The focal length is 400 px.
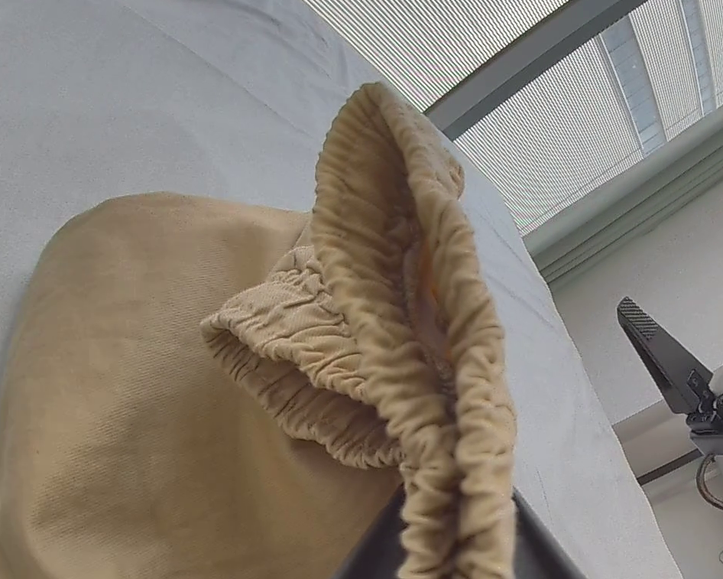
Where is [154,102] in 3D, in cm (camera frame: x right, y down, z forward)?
(-17.3, -14.7, 29.5)

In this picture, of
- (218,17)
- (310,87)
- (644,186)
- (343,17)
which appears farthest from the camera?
(644,186)

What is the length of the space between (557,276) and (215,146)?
1798 mm

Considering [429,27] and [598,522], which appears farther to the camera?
[429,27]

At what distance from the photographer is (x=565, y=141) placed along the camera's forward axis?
1.352m

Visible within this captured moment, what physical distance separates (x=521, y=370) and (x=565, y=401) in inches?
6.73

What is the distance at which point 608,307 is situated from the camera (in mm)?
1643

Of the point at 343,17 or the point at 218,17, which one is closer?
the point at 218,17

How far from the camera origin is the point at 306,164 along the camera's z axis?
428 millimetres

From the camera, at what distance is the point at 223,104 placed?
0.366 m

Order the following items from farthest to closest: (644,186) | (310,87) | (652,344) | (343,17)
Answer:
(644,186), (343,17), (310,87), (652,344)

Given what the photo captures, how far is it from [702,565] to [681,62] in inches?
98.49

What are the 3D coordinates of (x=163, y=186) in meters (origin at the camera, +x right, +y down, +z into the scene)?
(-0.140, -0.070, 0.266)

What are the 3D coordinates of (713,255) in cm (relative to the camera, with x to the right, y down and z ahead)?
(159.2, -14.9, 136.0)

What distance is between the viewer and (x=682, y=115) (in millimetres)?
1274

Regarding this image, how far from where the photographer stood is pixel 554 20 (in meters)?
1.027

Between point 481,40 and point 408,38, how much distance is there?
9.66 inches

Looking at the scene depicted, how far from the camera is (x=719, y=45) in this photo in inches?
39.98

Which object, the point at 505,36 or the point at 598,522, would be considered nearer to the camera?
the point at 598,522

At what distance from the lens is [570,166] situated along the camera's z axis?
1449mm

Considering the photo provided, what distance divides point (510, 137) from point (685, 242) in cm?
104.8

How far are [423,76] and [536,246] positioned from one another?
0.884 meters

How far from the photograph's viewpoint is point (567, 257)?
1.678 m
